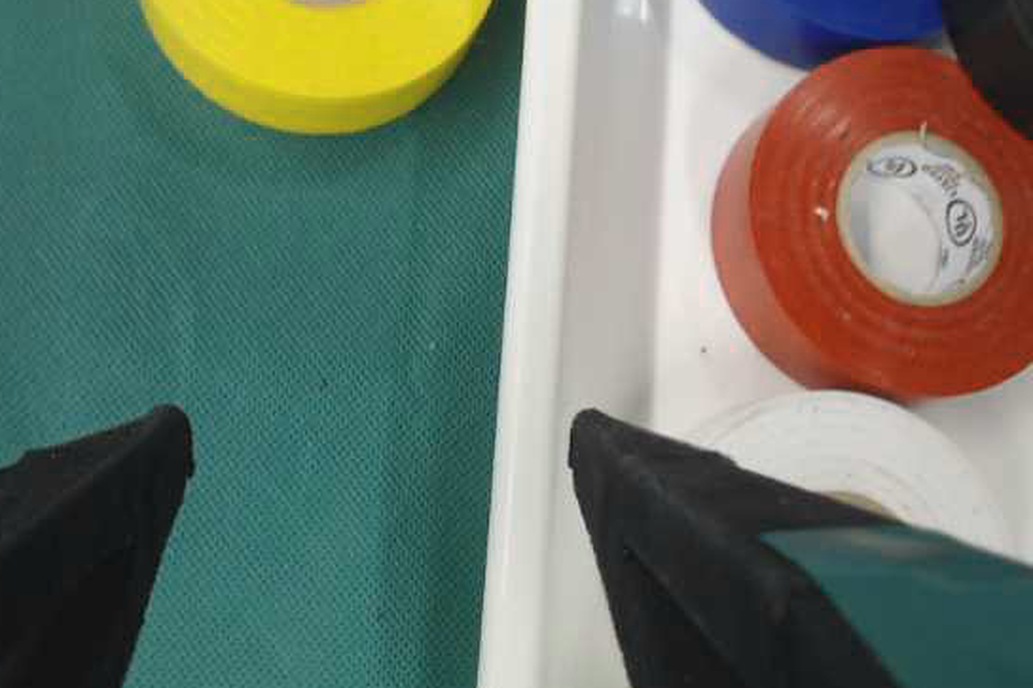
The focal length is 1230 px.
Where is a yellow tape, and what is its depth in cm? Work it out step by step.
Position in the image: (298, 61)
Opposite edges: (152, 31), (474, 31)
Size in pixels = 474 − 152 = 322 px
Physical size ≈ 6.4 cm
Distance from the camera = focal length × physical size / size in pixels = 1230 × 6.4 / 322 = 24.4 cm
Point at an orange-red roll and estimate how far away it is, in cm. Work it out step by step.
Position in the image: (829, 326)
Opposite edges: (872, 50), (872, 391)
Size in pixels = 391 − 50 = 341 px
Physical size ≈ 7.1 cm
Distance from the camera = focal length × physical size / size in pixels = 1230 × 7.1 / 341 = 25.6 cm
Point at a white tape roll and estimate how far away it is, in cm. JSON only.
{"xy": [850, 448], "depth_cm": 24.1}
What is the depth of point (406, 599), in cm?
24.4
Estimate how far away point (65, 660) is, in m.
0.12
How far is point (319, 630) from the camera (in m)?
0.24
